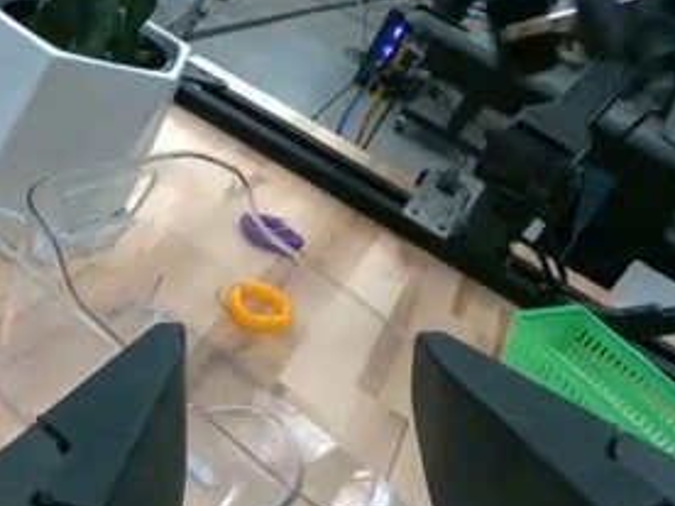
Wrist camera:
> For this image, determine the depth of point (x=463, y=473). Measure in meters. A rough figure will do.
It's 0.09 m away.
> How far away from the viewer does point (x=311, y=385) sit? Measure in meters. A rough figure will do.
0.44 m.
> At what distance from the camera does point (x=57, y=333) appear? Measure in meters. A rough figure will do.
Close to 0.39 m.
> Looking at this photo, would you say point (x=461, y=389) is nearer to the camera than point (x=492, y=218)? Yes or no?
Yes.
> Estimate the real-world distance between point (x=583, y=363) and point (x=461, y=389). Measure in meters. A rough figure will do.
Best guess: 0.53 m.
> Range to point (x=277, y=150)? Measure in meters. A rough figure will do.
Depth: 0.64 m.
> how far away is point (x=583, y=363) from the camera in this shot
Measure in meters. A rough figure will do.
Point (x=583, y=363) sits about 0.59 m away.
